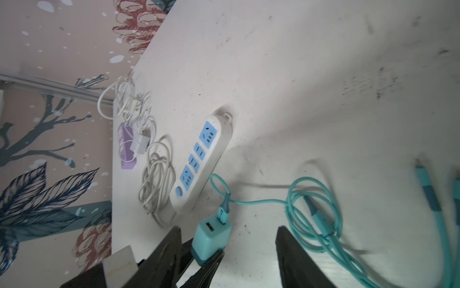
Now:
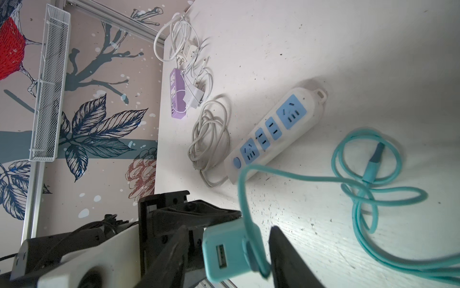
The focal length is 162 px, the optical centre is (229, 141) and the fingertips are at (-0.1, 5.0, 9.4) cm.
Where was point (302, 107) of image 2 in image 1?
[214, 128]
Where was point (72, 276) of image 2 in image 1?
out of view
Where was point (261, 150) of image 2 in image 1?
[194, 172]
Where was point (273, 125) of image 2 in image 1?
[198, 148]
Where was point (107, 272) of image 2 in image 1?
out of view
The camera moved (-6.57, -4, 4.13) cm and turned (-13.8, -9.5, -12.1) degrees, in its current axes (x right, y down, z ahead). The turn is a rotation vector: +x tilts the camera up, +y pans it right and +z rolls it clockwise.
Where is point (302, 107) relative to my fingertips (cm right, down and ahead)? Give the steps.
Same point in image 1: (214, 128)
Lens distortion: small
Without the rotation = (214, 128) rotated by (13.8, 9.5, 12.1) degrees = (248, 87)
Disparity in x = 248 - 302 = -54 px
Pixels from centre = 248 - 229 = 19 px
Depth = (focal length · move right - pixels from centre · move ahead) / disparity = (162 · (-6.57) - 19 · 4.13) / (-54) = (-1064.34 - 78.47) / (-54) = -1142.81 / (-54) = 21.2 cm
Right of the camera ≈ 9.6 cm
Down from the camera ≈ -4.1 cm
From the fingertips = (right, down, depth) - fingertips = (9.6, -4.1, 21.2) - (-0.1, 5.0, 9.4) = (9.7, -9.1, 11.8) cm
Is that point where the fingertips would close? no
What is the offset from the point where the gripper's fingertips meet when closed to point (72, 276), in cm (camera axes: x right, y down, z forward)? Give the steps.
Same point in image 1: out of view, so can't triangulate
Depth ≈ 8.9 cm
Right of the camera ≈ -8.7 cm
Down from the camera ≈ 7.0 cm
From the fingertips = (right, down, depth) - fingertips = (-8.7, 7.0, 8.9) - (-0.1, 5.0, 9.4) = (-8.6, 2.0, -0.5) cm
Is that point where the fingertips would close? no
